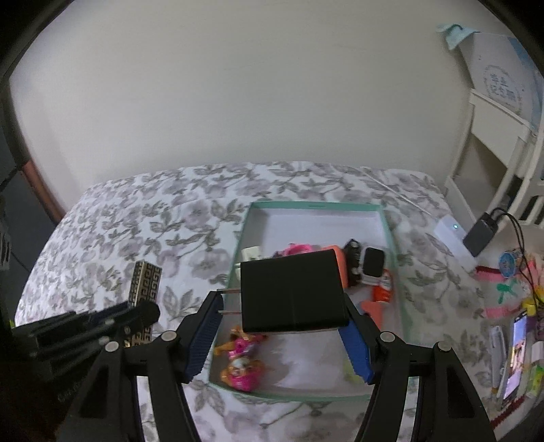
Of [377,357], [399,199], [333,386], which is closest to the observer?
[377,357]

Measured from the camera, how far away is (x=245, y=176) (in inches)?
18.31

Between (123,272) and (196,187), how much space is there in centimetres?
25.8

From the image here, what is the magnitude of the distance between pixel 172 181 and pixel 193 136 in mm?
135

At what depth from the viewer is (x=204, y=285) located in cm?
30.0

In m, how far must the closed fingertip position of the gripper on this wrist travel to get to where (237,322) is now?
0.15

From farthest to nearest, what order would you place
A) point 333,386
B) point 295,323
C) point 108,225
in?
1. point 108,225
2. point 333,386
3. point 295,323

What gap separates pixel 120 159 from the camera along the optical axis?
1.839ft

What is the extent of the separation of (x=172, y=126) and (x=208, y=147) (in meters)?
0.13

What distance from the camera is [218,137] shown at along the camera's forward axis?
48.5 centimetres

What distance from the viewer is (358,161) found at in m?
0.47

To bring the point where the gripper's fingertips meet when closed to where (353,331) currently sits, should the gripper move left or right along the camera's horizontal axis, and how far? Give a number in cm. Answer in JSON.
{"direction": "right", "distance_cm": 3.5}

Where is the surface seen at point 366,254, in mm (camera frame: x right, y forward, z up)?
(116, 249, -19)

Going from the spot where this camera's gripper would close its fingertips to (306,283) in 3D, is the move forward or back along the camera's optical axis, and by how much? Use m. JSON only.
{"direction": "back", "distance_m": 0.031}

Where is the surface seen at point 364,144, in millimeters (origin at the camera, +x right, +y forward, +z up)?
(214, 437, 230)

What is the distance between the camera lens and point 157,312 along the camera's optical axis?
13.6 cm

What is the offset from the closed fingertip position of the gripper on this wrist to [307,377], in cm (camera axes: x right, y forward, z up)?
(3.6, 7.4, -12.4)

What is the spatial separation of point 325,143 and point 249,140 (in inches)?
7.36

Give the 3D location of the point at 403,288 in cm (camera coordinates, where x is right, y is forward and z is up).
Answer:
(18.6, 26.0, -7.2)

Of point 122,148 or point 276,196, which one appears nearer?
point 276,196

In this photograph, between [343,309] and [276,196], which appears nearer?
[343,309]

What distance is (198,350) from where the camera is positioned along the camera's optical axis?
76 mm

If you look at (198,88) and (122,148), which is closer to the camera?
(198,88)

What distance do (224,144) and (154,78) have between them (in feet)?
0.98

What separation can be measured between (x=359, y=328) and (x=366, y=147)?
48.3 cm

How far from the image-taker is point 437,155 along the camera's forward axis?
0.40 meters

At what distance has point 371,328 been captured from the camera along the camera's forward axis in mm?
81
